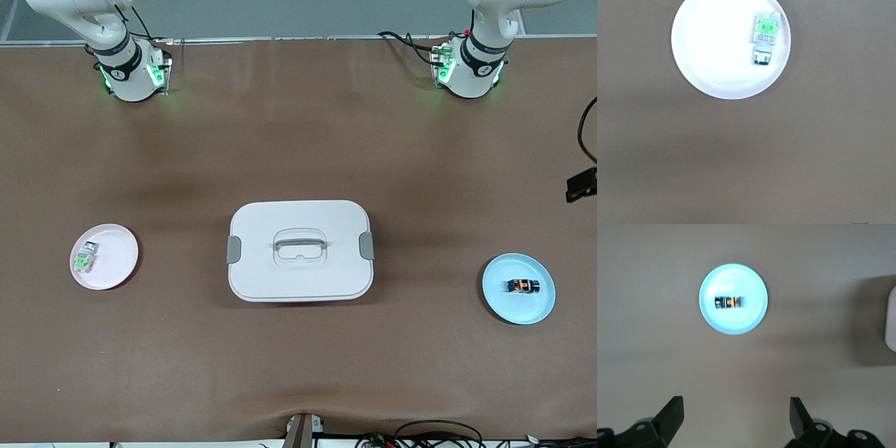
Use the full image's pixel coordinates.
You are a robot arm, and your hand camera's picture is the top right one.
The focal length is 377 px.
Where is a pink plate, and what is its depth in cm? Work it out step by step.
Position in the image: (707, 49)
Opposite edges: (671, 39), (790, 39)
Size in pixels = 790 - 671 = 119 px
Physical size ≈ 18.4 cm
Distance = focal length * physical size / size in pixels = 377 * 18.4 / 119 = 58.3 cm
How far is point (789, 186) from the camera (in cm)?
63.9
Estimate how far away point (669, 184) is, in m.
0.639
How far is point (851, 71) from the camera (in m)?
0.604
